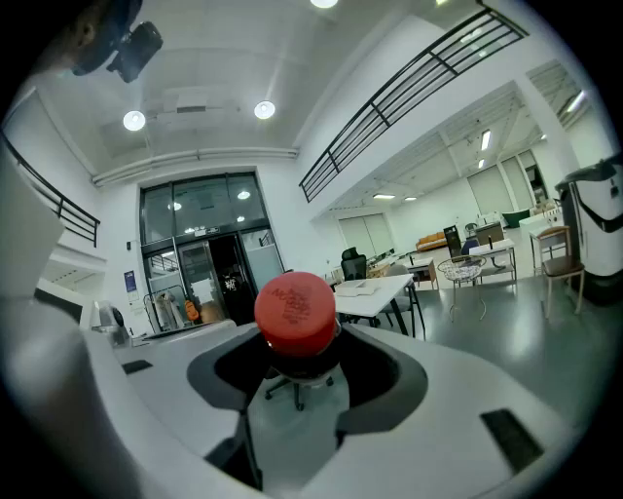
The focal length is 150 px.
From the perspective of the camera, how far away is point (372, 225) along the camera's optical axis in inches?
240.68

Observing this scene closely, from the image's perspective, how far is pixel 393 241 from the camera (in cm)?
658.9

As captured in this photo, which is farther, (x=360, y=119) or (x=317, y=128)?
(x=317, y=128)

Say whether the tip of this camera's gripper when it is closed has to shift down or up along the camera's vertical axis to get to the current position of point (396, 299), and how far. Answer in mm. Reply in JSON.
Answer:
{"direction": "down", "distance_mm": 451}

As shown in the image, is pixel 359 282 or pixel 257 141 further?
pixel 257 141

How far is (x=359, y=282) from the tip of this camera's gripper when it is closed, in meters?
1.219

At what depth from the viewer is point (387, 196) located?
401.0cm

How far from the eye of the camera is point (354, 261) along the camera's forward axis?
2.195 metres

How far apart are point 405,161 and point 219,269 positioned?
5.036 meters

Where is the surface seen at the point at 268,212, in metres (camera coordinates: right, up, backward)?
(-1.127, 1.118, -3.987)

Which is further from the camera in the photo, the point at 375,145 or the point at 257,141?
the point at 257,141

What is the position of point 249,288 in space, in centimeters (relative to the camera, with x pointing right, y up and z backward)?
(-148.7, -92.2, -354.1)

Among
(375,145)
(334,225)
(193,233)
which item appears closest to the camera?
(375,145)

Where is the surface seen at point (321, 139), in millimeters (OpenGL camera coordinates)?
(356, 2975, -3317)

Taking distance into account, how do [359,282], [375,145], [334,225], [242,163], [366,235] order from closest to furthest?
[359,282] < [375,145] < [242,163] < [334,225] < [366,235]

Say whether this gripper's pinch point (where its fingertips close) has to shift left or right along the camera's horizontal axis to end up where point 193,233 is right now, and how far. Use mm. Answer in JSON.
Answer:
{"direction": "left", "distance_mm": 2826}

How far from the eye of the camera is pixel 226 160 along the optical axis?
3.495 m

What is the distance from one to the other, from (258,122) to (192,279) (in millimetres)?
4148

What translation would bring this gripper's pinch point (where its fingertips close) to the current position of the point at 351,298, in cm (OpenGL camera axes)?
(35.9, -31.8, -102.4)

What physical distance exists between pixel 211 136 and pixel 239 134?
71.6 cm

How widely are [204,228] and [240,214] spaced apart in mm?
1031

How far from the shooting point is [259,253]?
12.627 ft

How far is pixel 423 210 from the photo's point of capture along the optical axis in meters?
5.291

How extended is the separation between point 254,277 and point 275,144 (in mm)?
3896

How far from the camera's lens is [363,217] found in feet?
19.437

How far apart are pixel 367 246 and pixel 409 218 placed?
266.2cm

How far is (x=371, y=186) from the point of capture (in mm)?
3284
